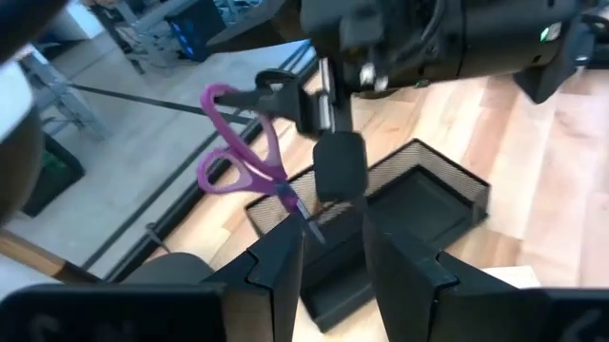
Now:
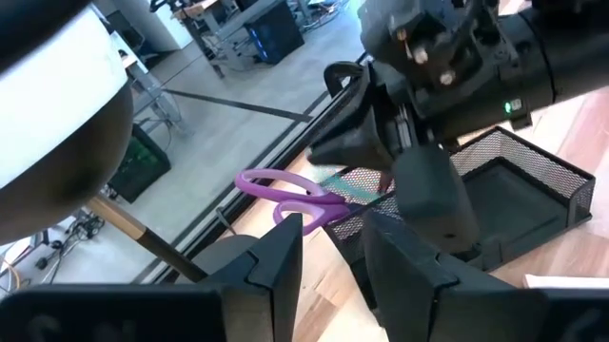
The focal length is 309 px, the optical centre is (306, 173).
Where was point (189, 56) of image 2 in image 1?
[101, 48]
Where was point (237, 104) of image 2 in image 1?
[160, 102]
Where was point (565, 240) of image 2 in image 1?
[471, 237]
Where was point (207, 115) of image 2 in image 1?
[126, 115]
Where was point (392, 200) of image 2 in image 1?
[328, 213]
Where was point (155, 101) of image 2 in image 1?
[60, 98]
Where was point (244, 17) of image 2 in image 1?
[164, 9]
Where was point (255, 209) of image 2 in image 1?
[189, 223]
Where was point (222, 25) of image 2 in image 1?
[139, 16]
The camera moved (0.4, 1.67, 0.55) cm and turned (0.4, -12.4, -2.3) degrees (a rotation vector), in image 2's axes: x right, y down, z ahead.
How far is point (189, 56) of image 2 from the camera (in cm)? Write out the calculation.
Same point in image 1: (101, 48)
Lens distortion: small
Corrected for the turn = (101, 48) rotated by (-0.4, 12.4, 2.3) degrees = (191, 57)
Disparity in x = 191 - 189 = 2 px, too small to triangulate
Depth by eye ≈ 467.1 cm
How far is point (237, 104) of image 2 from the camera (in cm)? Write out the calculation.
Same point in image 1: (160, 102)
Lens distortion: small
Corrected for the turn = (160, 102) rotated by (-0.4, 12.4, 2.3) degrees = (238, 105)
Disparity in x = 238 - 237 = 1 px, too small to triangulate
Depth by eye ≈ 299.3 cm
